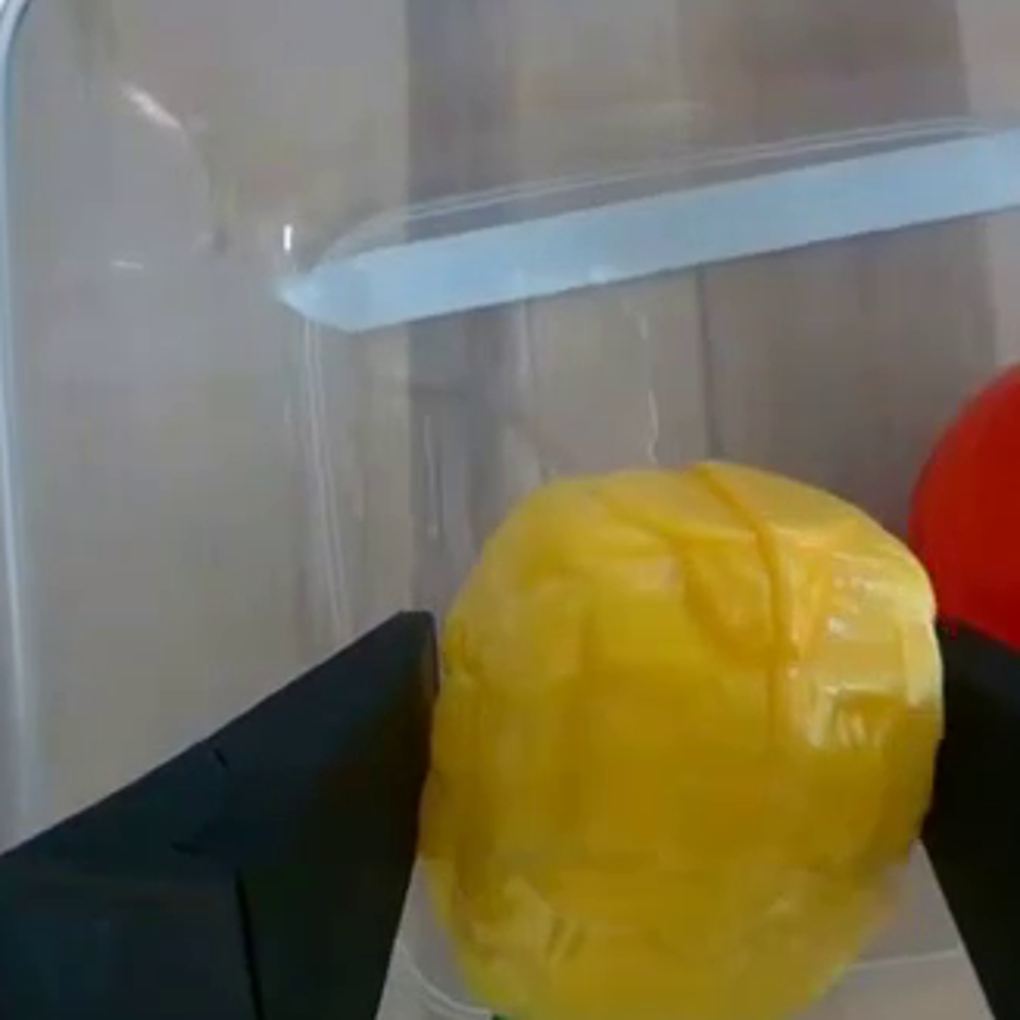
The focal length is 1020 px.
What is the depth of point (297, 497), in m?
0.140
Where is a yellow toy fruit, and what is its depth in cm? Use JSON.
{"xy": [684, 734], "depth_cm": 7.8}
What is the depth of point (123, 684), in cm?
13.7
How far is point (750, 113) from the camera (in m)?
0.147
